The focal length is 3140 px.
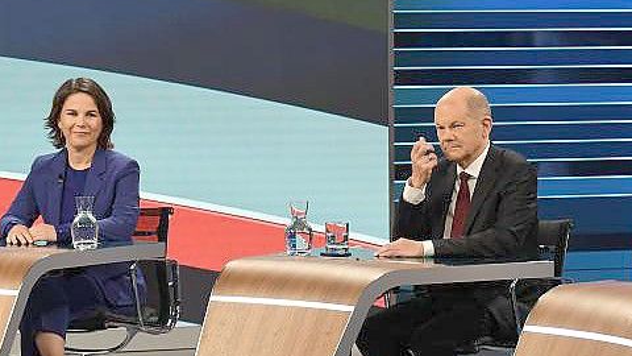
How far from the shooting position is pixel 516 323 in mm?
9882

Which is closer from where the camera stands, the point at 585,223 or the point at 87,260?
the point at 87,260

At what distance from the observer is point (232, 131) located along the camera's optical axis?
15.6 meters

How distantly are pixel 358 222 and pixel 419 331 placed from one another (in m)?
6.01

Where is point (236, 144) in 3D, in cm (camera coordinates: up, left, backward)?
(17, 40, -1560)

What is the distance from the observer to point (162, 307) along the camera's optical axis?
10.9 m

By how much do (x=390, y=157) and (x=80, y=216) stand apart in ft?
18.7

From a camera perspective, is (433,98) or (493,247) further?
(433,98)

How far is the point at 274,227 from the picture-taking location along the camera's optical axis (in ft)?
51.4

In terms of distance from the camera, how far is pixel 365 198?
619 inches

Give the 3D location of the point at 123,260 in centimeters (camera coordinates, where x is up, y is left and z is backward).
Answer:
(-26, 62, -1009)

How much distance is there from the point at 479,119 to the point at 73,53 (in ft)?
18.0

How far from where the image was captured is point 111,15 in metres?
15.4

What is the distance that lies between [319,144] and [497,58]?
1.01 metres

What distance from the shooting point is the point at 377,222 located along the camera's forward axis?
1570cm

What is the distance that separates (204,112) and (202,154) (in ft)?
0.69

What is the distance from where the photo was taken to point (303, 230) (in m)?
10.0

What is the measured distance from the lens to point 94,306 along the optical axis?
10.7m

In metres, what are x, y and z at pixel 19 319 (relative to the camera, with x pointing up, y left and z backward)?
(-0.43, 0.89, -9.46)

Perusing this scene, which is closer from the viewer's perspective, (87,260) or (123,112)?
(87,260)

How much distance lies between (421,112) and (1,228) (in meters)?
4.99
